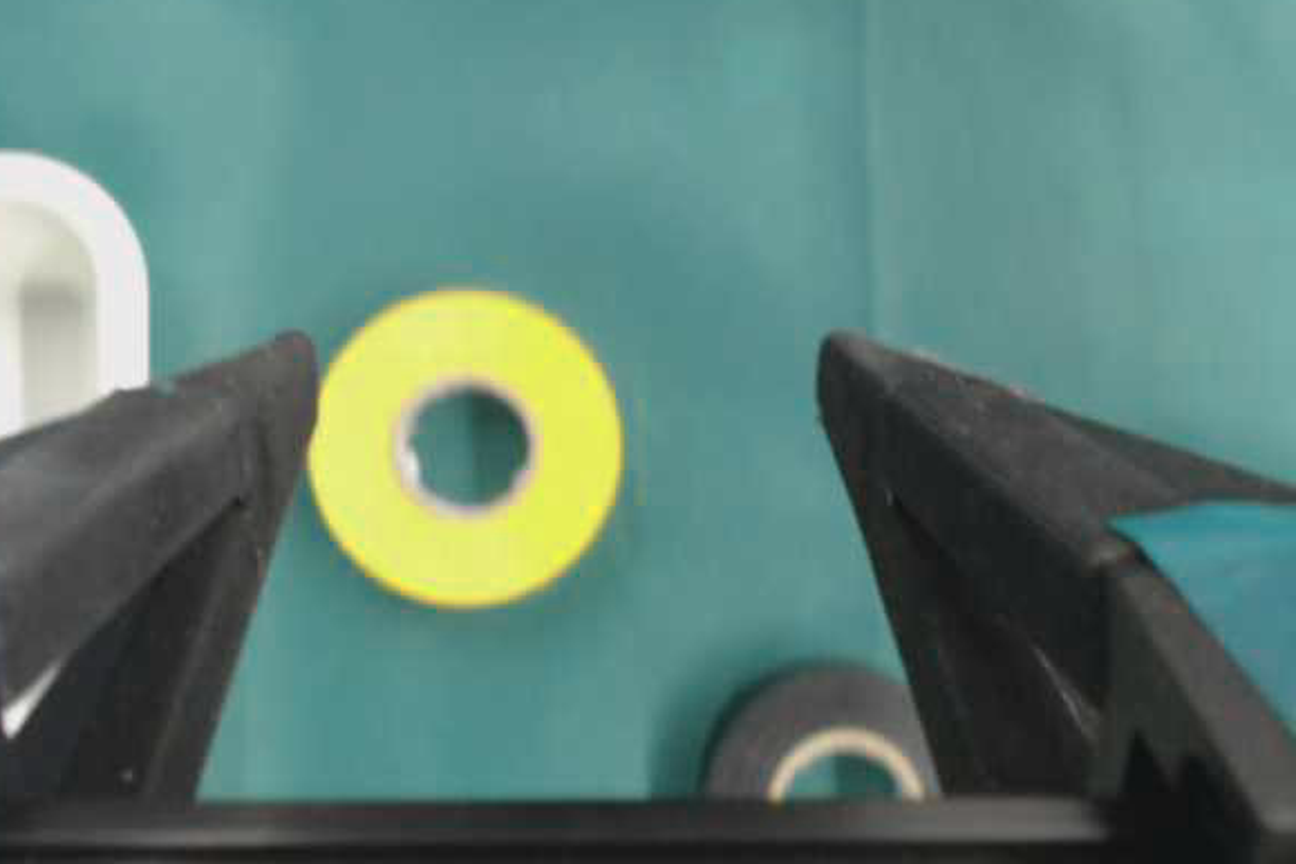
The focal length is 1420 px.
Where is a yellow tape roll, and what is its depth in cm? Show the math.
Location: (437, 343)
Edges: (465, 292), (465, 605)
Apparent span = 605 - 292 = 313 px
True span ≈ 7.5 cm
Depth = focal length × true span / apparent span = 1420 × 7.5 / 313 = 34.0 cm
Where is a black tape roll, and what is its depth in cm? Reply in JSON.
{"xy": [815, 712], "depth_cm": 33.5}
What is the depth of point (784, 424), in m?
0.36
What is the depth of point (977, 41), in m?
0.37
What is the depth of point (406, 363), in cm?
34.3
